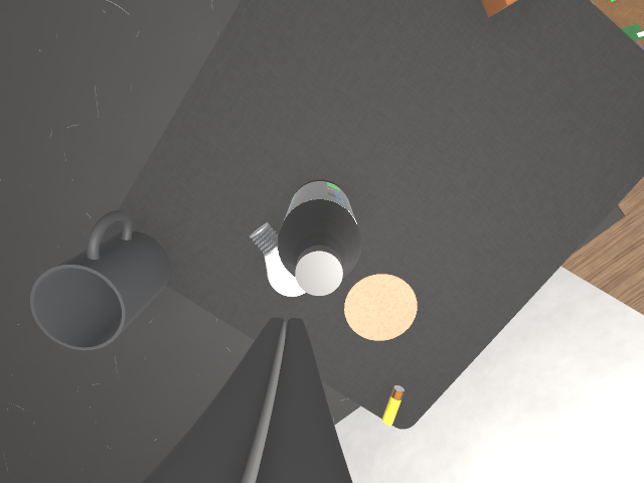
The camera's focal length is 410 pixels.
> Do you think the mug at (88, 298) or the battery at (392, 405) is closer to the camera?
Pretty sure it's the mug.
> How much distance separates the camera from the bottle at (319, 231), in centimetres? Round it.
Around 28 cm.
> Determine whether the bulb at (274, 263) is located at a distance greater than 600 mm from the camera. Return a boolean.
false
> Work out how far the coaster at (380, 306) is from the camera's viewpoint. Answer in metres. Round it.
Close to 0.48 m.
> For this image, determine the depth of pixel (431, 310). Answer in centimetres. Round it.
The camera is 49 cm from pixel (431, 310).
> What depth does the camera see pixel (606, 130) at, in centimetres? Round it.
It's roughly 43 cm from the lens.
